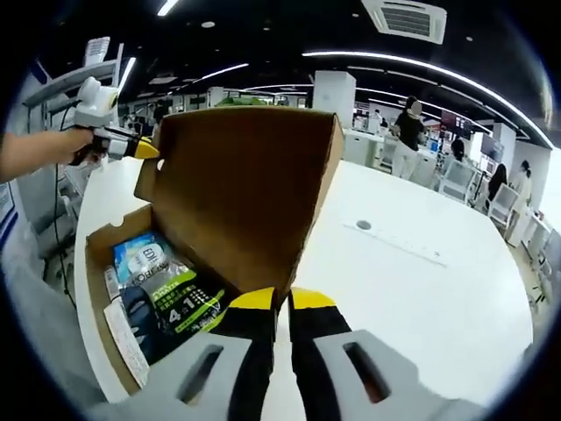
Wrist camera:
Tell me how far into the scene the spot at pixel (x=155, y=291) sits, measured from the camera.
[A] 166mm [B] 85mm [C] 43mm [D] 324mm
[A] 166mm
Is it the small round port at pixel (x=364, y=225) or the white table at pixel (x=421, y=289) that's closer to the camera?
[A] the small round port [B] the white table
[B] the white table
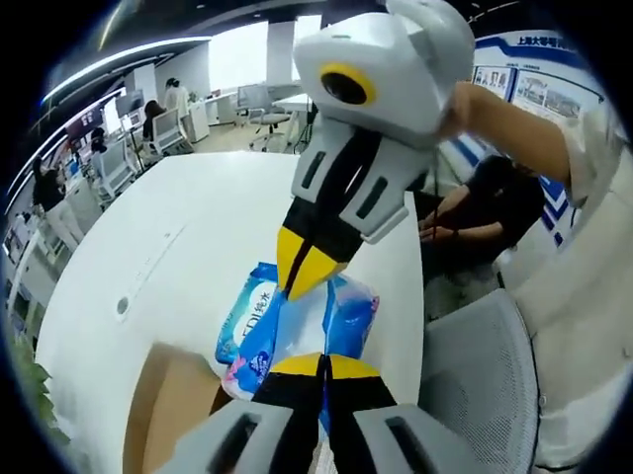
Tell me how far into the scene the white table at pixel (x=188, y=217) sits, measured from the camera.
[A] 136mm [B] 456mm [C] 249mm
[B] 456mm
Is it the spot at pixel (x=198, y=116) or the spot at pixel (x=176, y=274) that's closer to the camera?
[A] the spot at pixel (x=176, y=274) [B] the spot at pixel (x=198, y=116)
[A] the spot at pixel (x=176, y=274)
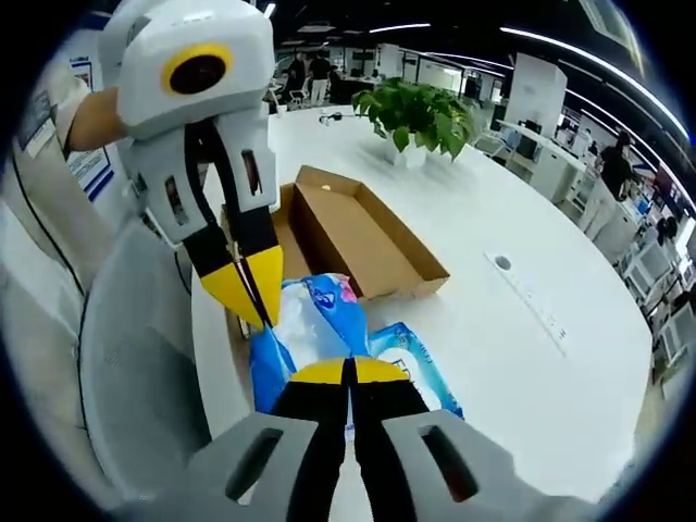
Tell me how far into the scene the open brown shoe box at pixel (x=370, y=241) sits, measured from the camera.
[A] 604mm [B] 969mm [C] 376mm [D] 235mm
[C] 376mm
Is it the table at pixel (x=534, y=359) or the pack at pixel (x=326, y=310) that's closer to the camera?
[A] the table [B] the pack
[B] the pack
